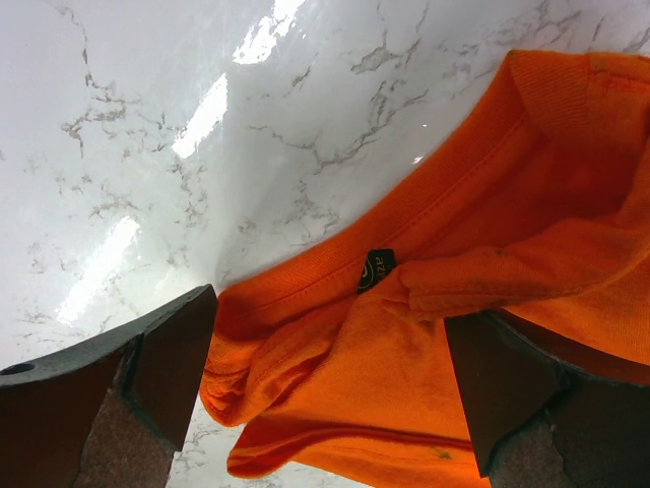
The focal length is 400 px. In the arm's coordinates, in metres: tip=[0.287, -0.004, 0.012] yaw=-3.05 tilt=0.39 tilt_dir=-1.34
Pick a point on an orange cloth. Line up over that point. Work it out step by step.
Orange cloth: at (524, 218)
Where the gripper would land: (326, 295)
Gap right in the image ≈ 0.063 m
Gap up in the image ≈ 0.035 m
Image right, in the arm's axes = (cos(yaw), sin(yaw)) = (cos(-3.05), sin(-3.05)) = (-0.996, -0.091)
Image up, in the arm's axes = (-sin(yaw), cos(yaw)) = (0.091, -0.996)
Move = gap right × image right + gap up × image up = 0.063 × (-0.996, -0.091) + 0.035 × (0.091, -0.996) = (-0.060, -0.041) m
Target = tip + move = (0.287, -0.004) + (-0.060, -0.041) = (0.227, -0.045) m
Length of the move = √((-0.060)² + (-0.041)²) = 0.073 m
Lined up before moving (within 0.02 m)? 0.073 ≥ 0.02, so no
